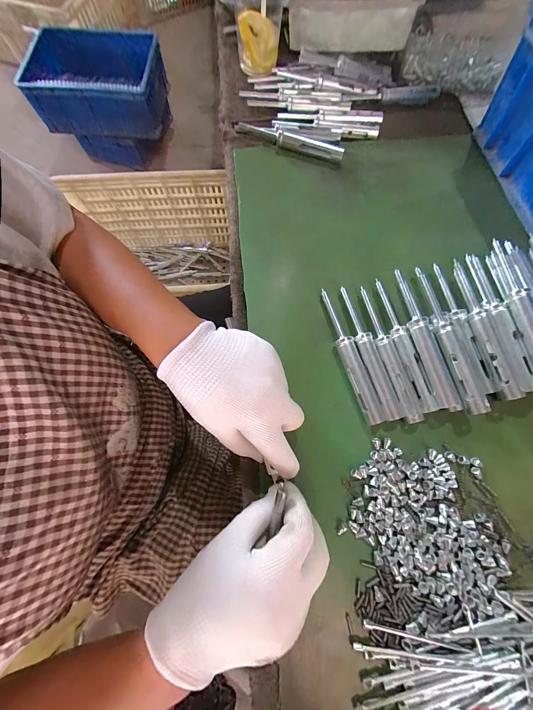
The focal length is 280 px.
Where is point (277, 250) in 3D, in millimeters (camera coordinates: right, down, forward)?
(13, -132, 350)

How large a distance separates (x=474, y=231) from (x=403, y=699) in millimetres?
443

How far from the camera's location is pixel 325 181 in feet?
1.20

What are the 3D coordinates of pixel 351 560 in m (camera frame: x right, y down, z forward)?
(0.073, 0.178, 0.239)

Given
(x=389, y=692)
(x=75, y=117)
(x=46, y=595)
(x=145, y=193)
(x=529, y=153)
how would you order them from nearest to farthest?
1. (x=46, y=595)
2. (x=389, y=692)
3. (x=529, y=153)
4. (x=145, y=193)
5. (x=75, y=117)

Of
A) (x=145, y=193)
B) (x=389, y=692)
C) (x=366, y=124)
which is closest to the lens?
(x=389, y=692)

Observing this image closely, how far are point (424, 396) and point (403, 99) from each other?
0.43 metres

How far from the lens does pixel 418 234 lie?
13.09 inches

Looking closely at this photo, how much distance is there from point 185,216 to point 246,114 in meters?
0.53

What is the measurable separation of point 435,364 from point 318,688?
284 millimetres

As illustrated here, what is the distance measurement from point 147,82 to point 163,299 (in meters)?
1.09

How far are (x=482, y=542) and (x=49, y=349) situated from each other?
0.38 metres

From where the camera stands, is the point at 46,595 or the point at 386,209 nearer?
the point at 46,595

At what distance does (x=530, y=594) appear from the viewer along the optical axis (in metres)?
0.23

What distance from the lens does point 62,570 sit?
191 mm

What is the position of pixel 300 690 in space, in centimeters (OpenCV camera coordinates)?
(2.7, 26.3, 21.7)

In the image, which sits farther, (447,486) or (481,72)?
(481,72)

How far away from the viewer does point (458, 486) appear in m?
0.25

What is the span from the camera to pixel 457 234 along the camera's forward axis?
1.074 ft

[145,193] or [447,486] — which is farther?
[145,193]

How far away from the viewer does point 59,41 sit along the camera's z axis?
922mm

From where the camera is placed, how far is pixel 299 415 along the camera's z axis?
234mm

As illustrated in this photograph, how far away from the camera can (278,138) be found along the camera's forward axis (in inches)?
14.35
